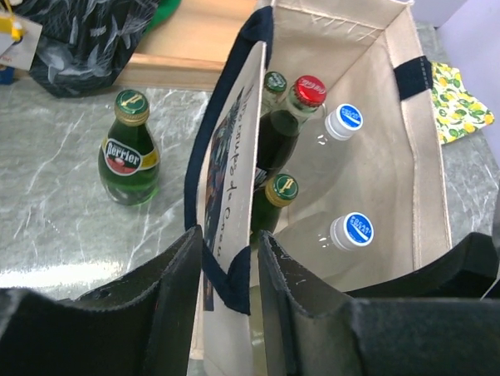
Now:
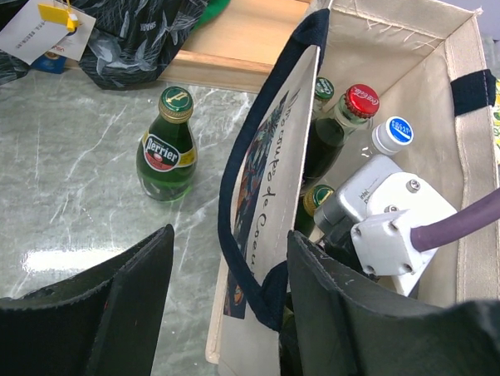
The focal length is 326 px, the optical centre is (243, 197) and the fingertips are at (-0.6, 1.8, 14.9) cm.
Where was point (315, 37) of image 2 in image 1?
[260, 34]
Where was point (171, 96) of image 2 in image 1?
[126, 99]
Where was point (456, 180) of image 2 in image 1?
[407, 160]
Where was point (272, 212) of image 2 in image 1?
[234, 204]
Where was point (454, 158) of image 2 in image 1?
[403, 139]
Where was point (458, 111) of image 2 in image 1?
[403, 95]
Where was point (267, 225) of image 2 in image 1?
[231, 217]
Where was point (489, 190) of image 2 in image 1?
[435, 166]
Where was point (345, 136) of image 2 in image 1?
[299, 125]
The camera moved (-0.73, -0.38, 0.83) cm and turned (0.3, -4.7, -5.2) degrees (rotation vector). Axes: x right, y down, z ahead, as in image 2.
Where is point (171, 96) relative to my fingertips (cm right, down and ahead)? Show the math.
Match in image 1: (126, 99)
Lens distortion: small
Corrected for the turn = (126, 99) rotated by (-0.3, 4.7, 5.2) degrees = (164, 94)
Disparity in x = 164 - 171 = -7 px, too small to triangulate
Depth by eye ~ 26.2 cm
Right of the camera = (x - centre x) * depth / focal length = (171 - 243) * 26.2 / 326 = -5.8 cm
Down from the camera = (y - centre y) * depth / focal length = (96 - 197) * 26.2 / 326 = -8.1 cm
Offset = (right, down, depth) - fingertips = (-5.8, -8.1, 26.2) - (-0.6, 1.8, 14.9) = (-5.2, -9.9, 11.3) cm
Between the fingers? no
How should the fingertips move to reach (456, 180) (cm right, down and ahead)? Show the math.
Match in image 1: (407, 160)
Lens distortion: small, but the shift is too small to rely on once the turn is undone
Depth by eye ~ 27.8 cm
Right of the camera ~ 18.4 cm
Down from the camera ~ -1.4 cm
Offset = (right, down, depth) - fingertips = (18.4, -1.4, 27.8) - (-0.6, 1.8, 14.9) = (19.0, -3.2, 12.9) cm
Between the fingers? no
